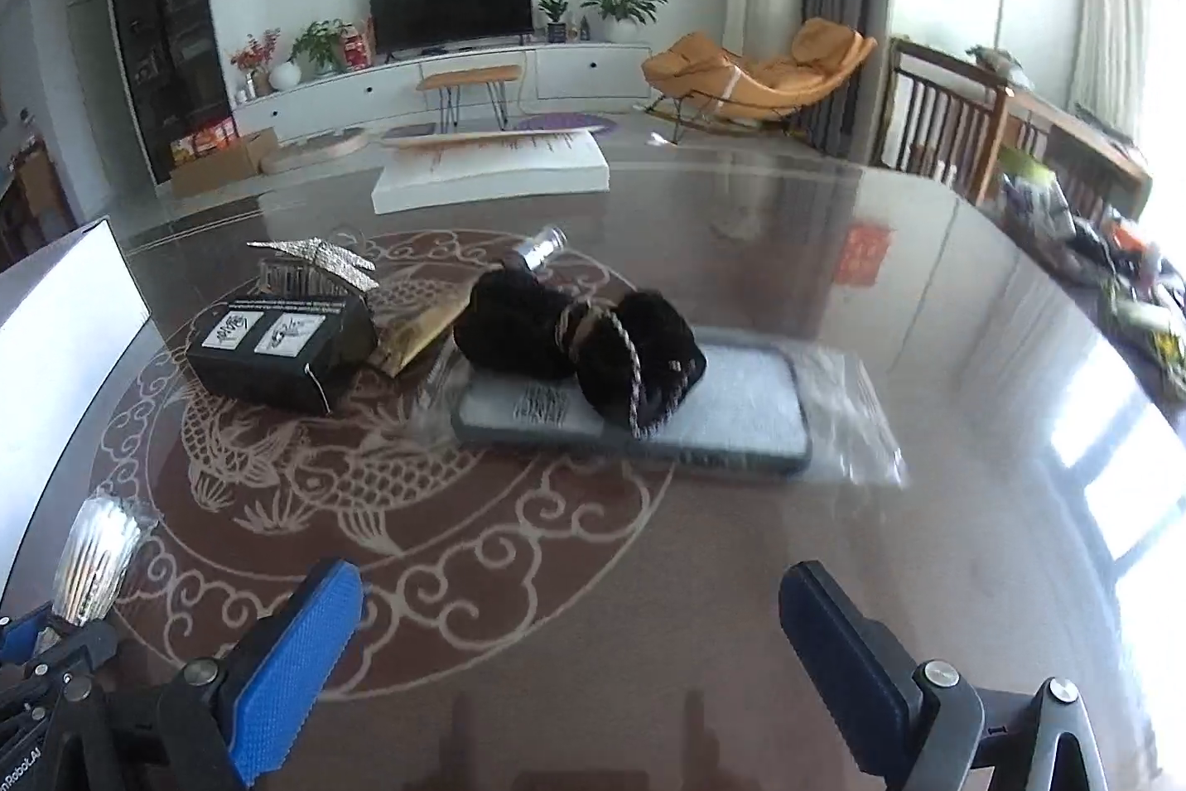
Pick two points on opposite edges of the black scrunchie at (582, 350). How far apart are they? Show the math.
Actual size ≈ 10.9 cm
Edges: (471, 291), (697, 384)
Size in the image = sqrt((697 - 471)^2 + (384 - 291)^2) = 244 px
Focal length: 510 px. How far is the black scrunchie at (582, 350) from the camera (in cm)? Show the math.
Depth = focal length * actual size / size in the image = 510 * 10.9 / 244 = 22.8 cm
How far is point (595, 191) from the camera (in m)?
0.418
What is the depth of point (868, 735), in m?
0.064
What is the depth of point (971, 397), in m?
0.242
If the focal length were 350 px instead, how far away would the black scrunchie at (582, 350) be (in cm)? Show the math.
Depth = focal length * actual size / size in the image = 350 * 10.9 / 244 = 15.6 cm
